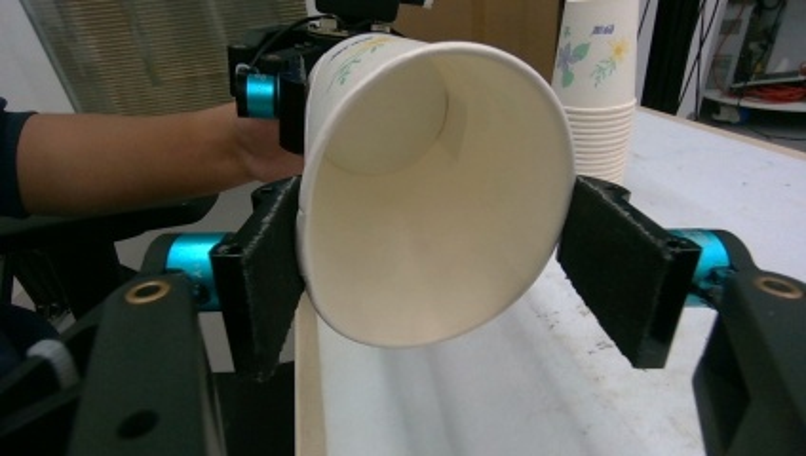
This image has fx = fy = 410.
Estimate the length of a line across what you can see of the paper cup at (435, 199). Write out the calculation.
Actual size ≈ 7.0 cm
Edges: (425, 343), (448, 42)
Size in the image = sqrt((448 - 425)^2 + (343 - 42)^2) = 302 px
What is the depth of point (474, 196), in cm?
13.7
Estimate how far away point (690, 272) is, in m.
0.072
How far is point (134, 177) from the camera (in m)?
0.356
